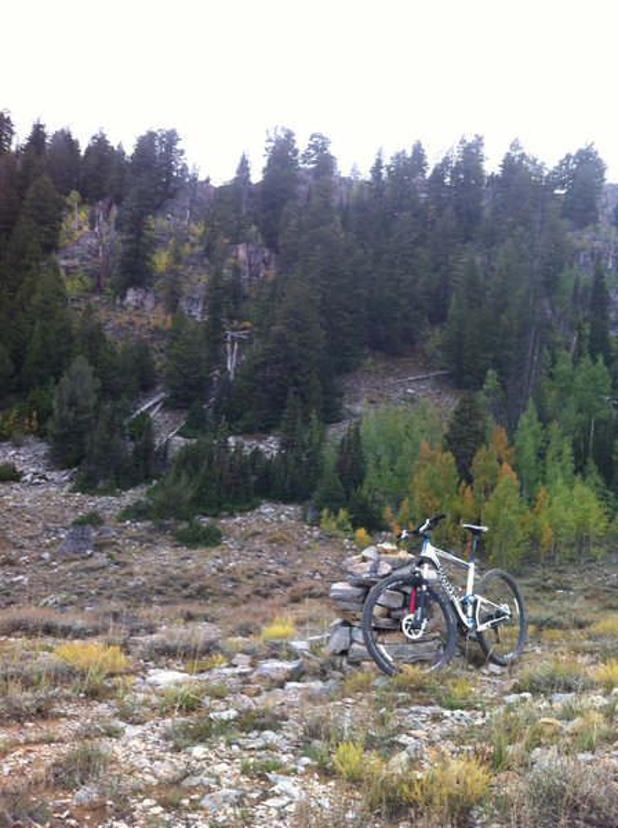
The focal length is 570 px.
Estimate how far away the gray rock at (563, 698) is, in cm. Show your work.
Edges: (550, 699), (576, 698)
True size ≈ 26.2 cm
Size in pixels = √((576 - 550)² + (699 - 698)²) = 26 px
Depth = focal length × true size / size in pixels = 570 × 26.2 / 26 = 574.4 cm
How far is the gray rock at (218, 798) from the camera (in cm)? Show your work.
Edges: (200, 804), (241, 794)
True size ≈ 28.0 cm
Size in pixels = √((241 - 200)² + (804 - 794)²) = 42 px
Depth = focal length × true size / size in pixels = 570 × 28.0 / 42 = 380.0 cm
